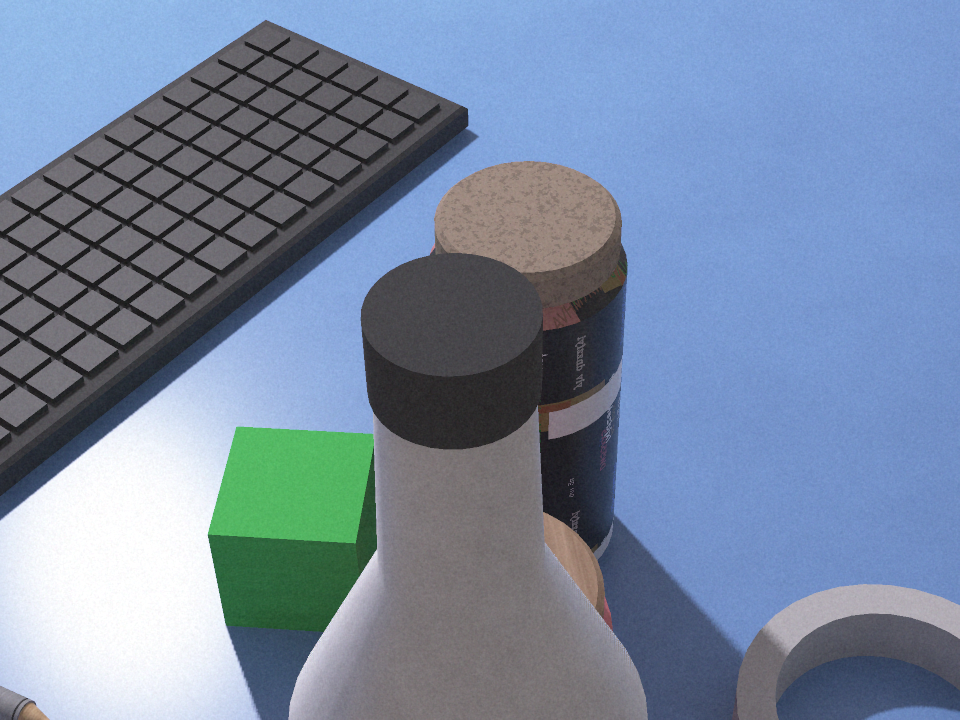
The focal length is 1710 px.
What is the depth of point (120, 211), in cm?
75.2
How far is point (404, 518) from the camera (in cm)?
29.9
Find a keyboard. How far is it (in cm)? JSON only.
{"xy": [187, 220], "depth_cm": 74.7}
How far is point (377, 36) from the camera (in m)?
0.878
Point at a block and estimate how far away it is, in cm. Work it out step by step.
Location: (292, 525)
Edge pixels: (287, 629), (298, 430)
Apparent size = √((298 − 287)² + (629 − 430)²) = 199 px
Physical size ≈ 7.1 cm
Depth = focal length × physical size / apparent size = 1710 × 7.1 / 199 = 61.0 cm
